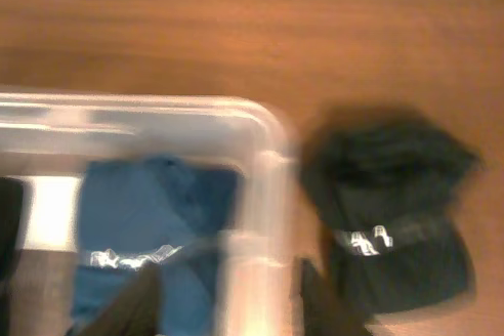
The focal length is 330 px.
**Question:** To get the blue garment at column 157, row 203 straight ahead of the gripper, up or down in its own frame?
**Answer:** In the gripper's frame, the vertical direction toward the blue garment at column 157, row 203 is down.

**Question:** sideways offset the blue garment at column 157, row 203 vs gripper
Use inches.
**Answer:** Maybe 1.6 in to the left.

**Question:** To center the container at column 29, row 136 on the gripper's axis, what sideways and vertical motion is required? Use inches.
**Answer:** Aligning the claw with the container at column 29, row 136 in the gripper's own frame takes 7.4 in to the left and 1.9 in down.

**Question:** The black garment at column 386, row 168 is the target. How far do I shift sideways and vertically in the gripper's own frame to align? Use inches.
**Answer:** Shift 5.6 in to the right and 2.0 in down.

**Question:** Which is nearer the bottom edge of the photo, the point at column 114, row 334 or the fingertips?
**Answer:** The point at column 114, row 334 is closer to the bottom edge than the fingertips.

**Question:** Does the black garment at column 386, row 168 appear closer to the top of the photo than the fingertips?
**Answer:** Yes.

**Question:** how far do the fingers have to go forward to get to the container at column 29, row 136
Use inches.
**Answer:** Close to 9.4 in.

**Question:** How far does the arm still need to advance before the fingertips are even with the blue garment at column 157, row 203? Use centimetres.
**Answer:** 12.8 cm.

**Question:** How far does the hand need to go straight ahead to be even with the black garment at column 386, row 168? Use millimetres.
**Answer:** The black garment at column 386, row 168 is 176 mm ahead.

